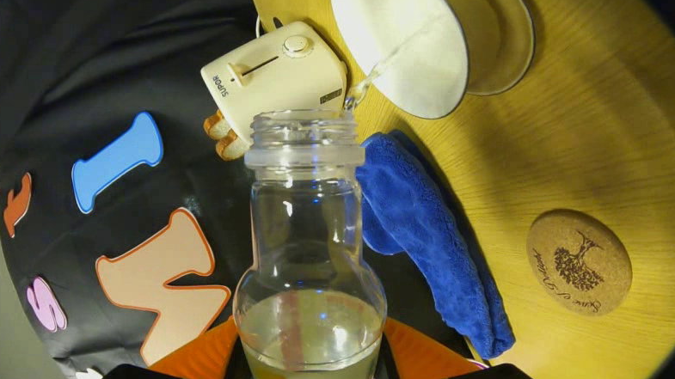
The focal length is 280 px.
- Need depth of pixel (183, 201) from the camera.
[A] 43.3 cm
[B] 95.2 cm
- A
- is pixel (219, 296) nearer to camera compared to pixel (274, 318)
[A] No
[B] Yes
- A
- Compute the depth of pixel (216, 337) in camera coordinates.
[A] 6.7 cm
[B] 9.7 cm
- B
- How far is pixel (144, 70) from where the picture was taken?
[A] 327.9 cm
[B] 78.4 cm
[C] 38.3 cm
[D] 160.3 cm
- C
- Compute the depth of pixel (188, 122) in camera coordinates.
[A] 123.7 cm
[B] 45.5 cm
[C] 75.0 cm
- B
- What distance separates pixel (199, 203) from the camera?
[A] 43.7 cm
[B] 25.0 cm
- A
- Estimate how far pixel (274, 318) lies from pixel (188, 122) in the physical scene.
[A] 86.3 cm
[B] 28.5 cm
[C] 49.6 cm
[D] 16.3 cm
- C
